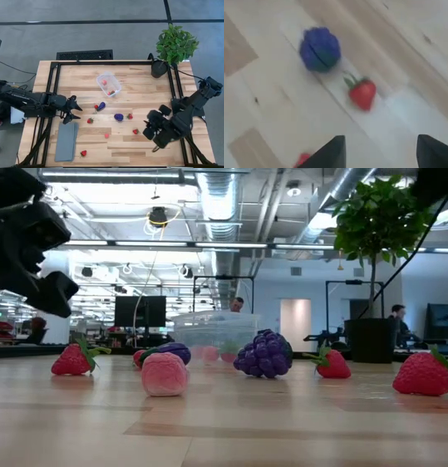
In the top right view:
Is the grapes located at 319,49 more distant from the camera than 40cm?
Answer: no
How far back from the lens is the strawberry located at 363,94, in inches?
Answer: Roughly 11.0in.
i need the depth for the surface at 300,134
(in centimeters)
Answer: Maybe 29.6cm.
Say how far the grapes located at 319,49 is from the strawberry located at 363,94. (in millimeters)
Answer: Roughly 70mm in a straight line.
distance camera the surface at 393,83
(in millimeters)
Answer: 314mm from the camera.
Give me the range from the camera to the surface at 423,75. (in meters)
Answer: Looks like 0.315m.
